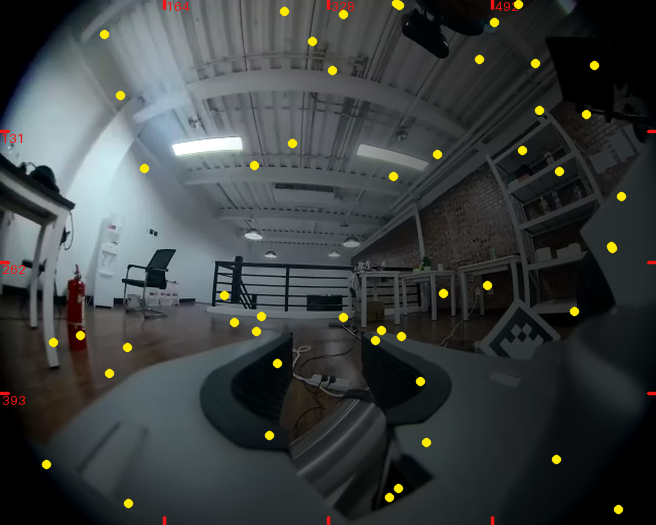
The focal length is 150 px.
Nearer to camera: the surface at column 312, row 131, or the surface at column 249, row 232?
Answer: the surface at column 312, row 131
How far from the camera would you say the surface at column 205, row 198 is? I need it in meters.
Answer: roughly 3.52 m
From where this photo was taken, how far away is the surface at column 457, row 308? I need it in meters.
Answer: roughly 2.28 m
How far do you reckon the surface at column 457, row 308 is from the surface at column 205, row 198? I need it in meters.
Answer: roughly 6.49 m
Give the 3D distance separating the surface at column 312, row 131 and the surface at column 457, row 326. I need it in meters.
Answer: roughly 3.51 m
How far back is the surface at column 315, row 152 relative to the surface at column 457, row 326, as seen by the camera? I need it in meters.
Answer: roughly 1.19 m
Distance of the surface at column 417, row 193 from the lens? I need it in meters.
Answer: roughly 3.07 m
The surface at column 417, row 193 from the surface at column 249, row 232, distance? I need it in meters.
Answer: roughly 4.46 m
